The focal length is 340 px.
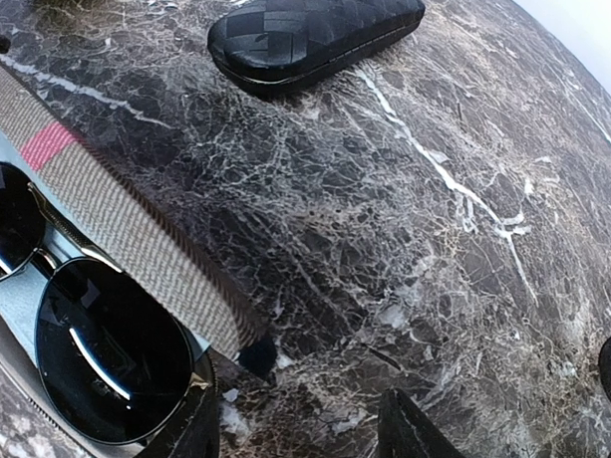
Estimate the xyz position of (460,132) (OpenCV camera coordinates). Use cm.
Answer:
(9.8, -6.1, 19.5)

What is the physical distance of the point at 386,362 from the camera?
0.14 metres

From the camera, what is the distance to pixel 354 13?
16.1 cm

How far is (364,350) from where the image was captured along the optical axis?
5.34 inches

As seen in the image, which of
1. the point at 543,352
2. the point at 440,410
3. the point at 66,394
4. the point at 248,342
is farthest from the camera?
the point at 543,352

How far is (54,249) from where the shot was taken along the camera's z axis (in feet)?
0.32

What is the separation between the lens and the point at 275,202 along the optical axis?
151 mm

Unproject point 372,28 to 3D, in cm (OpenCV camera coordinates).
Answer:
(3.8, -11.2, 16.6)

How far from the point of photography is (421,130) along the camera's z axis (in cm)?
18.7

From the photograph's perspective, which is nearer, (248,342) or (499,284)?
(248,342)

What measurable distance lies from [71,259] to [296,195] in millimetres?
98

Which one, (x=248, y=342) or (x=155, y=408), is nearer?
(x=248, y=342)

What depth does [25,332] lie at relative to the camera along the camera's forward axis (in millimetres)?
92

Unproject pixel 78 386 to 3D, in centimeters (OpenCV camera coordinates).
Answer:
(-7.1, 4.9, 8.3)

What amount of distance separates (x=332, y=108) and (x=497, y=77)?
0.546 feet

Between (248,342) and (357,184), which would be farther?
(357,184)

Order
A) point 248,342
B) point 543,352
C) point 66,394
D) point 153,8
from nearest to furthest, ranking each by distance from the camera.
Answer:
point 248,342 < point 66,394 < point 543,352 < point 153,8

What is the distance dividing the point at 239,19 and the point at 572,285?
0.26 meters

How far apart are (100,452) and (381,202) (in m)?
0.16

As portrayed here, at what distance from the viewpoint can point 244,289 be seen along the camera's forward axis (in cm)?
13.4

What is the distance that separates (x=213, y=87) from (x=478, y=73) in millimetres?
201

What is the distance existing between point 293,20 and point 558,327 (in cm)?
22.9

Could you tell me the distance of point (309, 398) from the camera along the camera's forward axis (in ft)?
0.41
